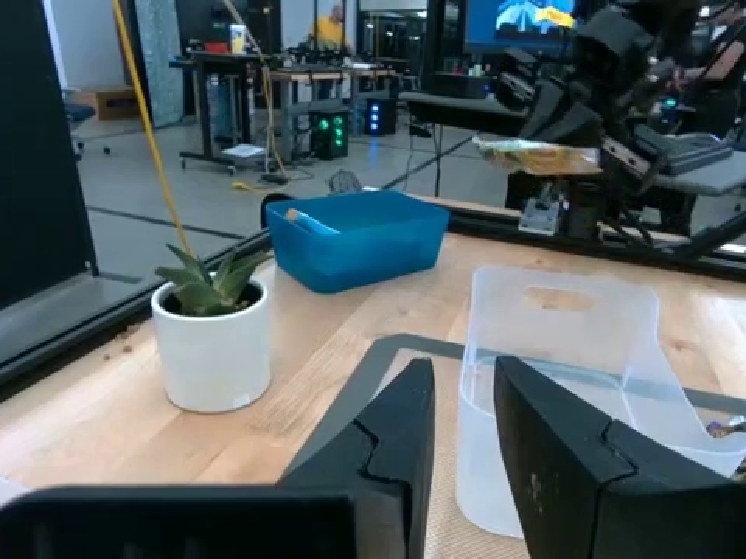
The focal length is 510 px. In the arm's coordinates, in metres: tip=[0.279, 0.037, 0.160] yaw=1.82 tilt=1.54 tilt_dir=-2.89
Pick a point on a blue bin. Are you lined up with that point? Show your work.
Blue bin: pixel (364, 264)
Spot straight below the gripper: below the image
Gap right in the image ~ -0.056 m
Gap up in the image ~ 0.414 m
Image right, in the arm's axes = (cos(yaw), sin(yaw)) = (cos(1.82), sin(1.82)) = (-0.247, 0.969)
Image up, in the arm's axes = (-sin(yaw), cos(yaw)) = (-0.969, -0.247)
Move = gap right * image right + gap up * image up = -0.056 * (-0.247, 0.969) + 0.414 * (-0.969, -0.247) = (-0.387, -0.157) m
Goal = tip + move = (0.279, 0.037) + (-0.387, -0.157) = (-0.108, -0.120) m
Distance to move = sqrt((-0.387)**2 + (-0.157)**2) = 0.418 m
Lined up (within 0.02 m)? 0.418 >= 0.02, so no
